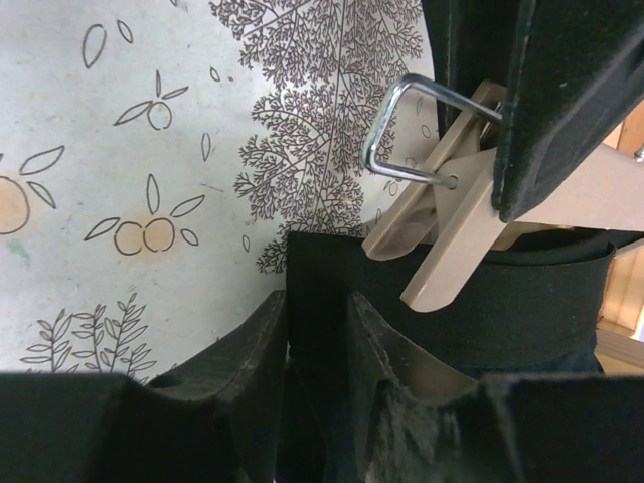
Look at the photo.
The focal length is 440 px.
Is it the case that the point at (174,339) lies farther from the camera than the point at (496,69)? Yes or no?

Yes

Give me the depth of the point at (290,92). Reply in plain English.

13.7 cm from the camera.

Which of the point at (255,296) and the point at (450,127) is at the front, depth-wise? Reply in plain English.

The point at (450,127) is nearer.

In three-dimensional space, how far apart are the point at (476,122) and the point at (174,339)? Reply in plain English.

Roughly 10.2 cm.

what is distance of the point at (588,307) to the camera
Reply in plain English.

16.8 cm.

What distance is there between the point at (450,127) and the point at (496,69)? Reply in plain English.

Approximately 1.6 cm.

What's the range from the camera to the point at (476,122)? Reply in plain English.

The camera is 10.1 cm from the point at (476,122).

